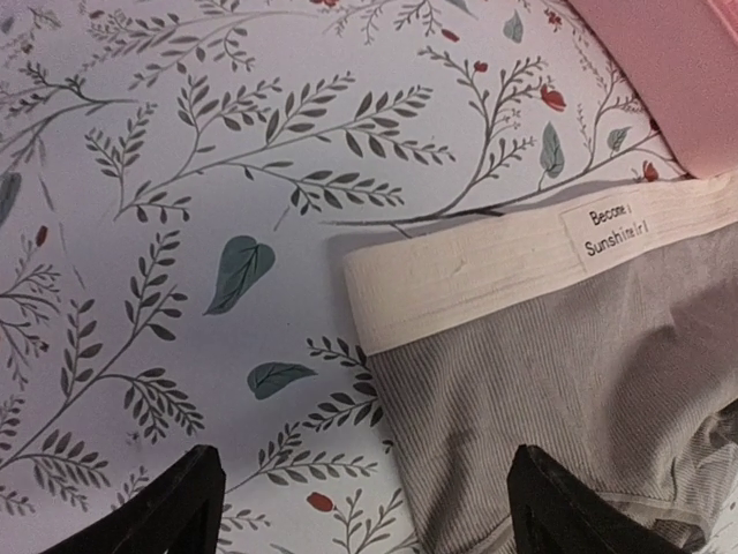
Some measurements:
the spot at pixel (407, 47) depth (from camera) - 16.6 cm
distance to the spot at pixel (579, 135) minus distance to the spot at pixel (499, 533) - 4.4 cm
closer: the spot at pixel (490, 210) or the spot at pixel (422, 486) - the spot at pixel (422, 486)
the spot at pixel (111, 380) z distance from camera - 11.9 cm
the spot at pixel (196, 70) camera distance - 14.7 cm
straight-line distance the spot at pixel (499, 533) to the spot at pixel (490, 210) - 13.4 cm
